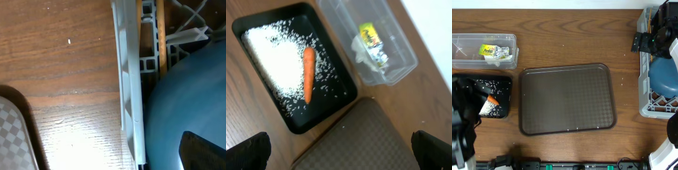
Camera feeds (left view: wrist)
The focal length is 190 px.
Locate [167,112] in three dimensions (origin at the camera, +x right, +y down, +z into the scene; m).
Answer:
(0.048, 0.024, 0.181)

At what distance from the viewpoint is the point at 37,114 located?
264 mm

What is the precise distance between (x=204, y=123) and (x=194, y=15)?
12.4 cm

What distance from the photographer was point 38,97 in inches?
10.23

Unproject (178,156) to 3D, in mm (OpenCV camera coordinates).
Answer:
(55, 61, 175)

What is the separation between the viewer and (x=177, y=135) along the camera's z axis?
0.17 metres

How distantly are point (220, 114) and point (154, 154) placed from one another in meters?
0.07

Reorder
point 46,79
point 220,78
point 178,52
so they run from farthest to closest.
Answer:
point 46,79
point 178,52
point 220,78

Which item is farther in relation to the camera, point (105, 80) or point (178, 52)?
point (105, 80)

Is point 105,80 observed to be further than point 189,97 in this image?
Yes

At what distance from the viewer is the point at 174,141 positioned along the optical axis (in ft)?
0.57

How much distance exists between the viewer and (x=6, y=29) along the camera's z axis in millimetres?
244

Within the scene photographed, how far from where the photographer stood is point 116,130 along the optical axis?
270 millimetres

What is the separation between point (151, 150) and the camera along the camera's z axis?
0.628 ft

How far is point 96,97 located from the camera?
0.26 meters

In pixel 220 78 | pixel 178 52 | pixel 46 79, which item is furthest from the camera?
pixel 46 79

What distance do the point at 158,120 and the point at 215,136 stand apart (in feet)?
0.15

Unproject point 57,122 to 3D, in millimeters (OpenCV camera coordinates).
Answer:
(-79, 54, 266)

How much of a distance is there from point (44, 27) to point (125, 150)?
0.667 ft

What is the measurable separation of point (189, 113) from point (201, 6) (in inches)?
5.15

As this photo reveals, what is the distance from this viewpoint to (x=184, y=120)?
169 millimetres

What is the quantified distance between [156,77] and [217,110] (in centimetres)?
8.8
